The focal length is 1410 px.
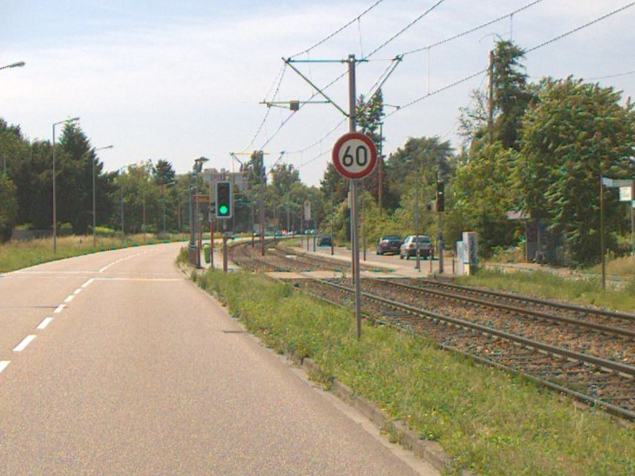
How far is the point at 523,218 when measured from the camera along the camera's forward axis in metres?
74.5

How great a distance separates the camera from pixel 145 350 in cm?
1811

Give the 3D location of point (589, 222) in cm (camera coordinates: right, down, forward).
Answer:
(1157, -63, 6175)

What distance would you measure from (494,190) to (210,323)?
2109 inches

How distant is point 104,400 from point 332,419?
234 centimetres

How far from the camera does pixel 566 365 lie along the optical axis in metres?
19.3

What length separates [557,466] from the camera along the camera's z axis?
848cm

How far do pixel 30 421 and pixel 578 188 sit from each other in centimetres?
5341

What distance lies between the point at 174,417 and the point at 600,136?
53.0 meters

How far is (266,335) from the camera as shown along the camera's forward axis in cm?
2087

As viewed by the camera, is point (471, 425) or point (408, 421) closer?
point (471, 425)

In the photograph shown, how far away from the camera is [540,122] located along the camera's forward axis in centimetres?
6396

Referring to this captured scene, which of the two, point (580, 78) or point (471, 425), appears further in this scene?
point (580, 78)

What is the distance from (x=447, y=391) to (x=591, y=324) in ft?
49.3

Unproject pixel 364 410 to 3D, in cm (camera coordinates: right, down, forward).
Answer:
(39, 140, 1212)

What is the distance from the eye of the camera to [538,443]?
896 centimetres

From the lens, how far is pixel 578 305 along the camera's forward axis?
3181 centimetres

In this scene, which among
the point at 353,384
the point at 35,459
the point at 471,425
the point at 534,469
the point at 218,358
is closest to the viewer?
the point at 534,469

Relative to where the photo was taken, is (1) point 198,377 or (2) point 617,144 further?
(2) point 617,144

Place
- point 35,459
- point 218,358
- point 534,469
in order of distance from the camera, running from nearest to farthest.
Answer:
point 534,469 → point 35,459 → point 218,358

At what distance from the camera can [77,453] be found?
31.0 ft

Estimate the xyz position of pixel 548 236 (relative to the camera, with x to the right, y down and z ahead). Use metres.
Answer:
(10.57, -0.06, 66.27)

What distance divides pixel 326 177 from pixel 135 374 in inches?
178
